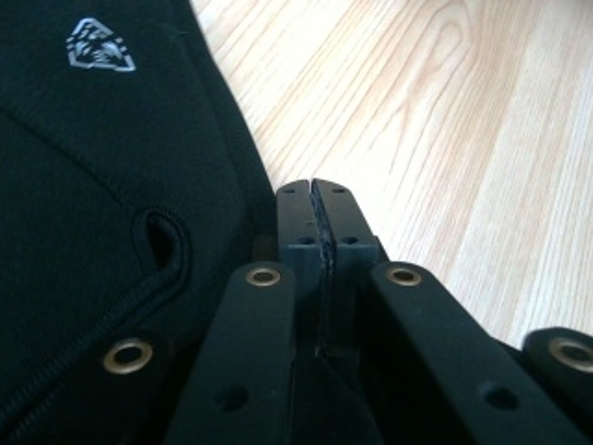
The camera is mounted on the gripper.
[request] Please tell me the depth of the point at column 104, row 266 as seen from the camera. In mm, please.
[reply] 87 millimetres.
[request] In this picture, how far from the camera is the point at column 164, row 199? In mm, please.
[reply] 96 millimetres.
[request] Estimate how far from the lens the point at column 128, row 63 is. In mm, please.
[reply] 103 millimetres.
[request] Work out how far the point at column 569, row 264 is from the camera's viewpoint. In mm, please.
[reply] 153 millimetres.
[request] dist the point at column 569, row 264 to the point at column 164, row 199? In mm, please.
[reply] 148 millimetres.
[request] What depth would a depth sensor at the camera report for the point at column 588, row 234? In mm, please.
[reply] 161 millimetres.
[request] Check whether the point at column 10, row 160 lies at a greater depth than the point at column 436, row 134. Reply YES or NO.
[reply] NO.
